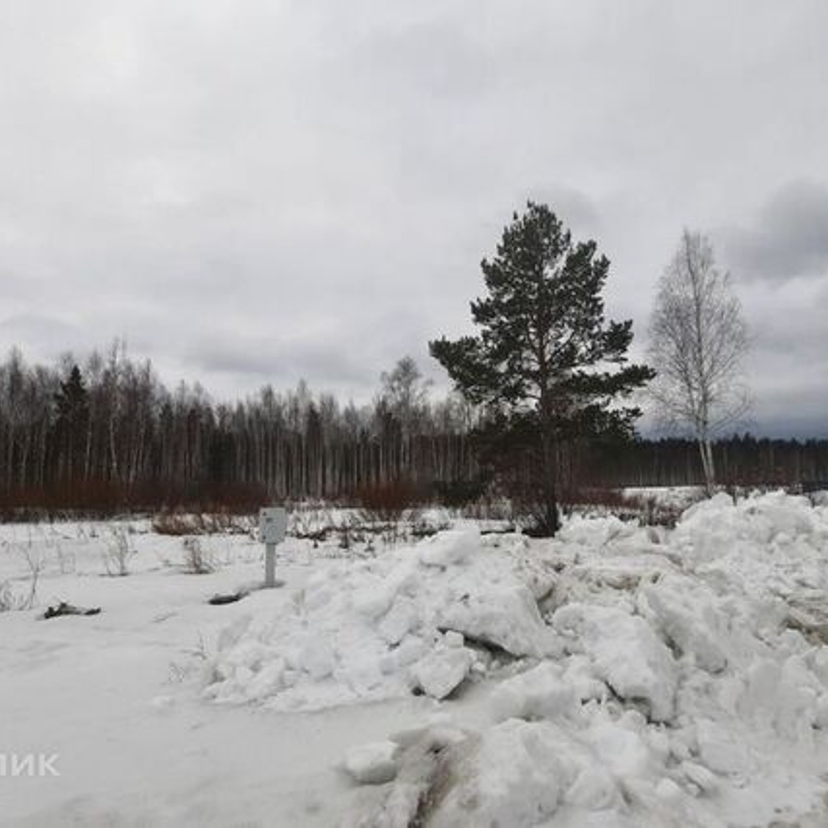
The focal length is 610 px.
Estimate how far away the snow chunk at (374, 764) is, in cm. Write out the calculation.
Endpoints: (341, 764), (399, 764)
Actual size: about 25.3 cm
Size in pixels = 399 - 341 = 58 px
Distance = focal length * actual size / size in pixels = 610 * 25.3 / 58 = 266.1 cm
